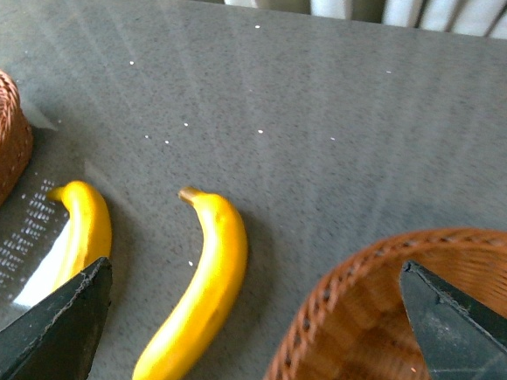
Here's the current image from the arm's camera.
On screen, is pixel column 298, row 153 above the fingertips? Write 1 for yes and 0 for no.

1.

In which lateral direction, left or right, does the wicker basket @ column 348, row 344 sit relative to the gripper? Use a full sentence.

Aligning the TCP with the wicker basket @ column 348, row 344 requires a shift to the right.

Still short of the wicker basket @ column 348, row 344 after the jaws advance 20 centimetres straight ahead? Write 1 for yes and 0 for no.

0

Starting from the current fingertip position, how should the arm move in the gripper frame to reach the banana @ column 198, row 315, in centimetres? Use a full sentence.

The end effector reaches the banana @ column 198, row 315 with its fingertips after moving 3.1 centimetres to the left, 15.6 centimetres down and 11.5 centimetres forward.

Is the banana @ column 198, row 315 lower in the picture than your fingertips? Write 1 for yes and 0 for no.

1.

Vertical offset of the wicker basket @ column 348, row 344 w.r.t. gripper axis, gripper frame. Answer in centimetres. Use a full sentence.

The up/down offset of the wicker basket @ column 348, row 344 from the tool axis, in the tool frame, is 16.3 centimetres down.

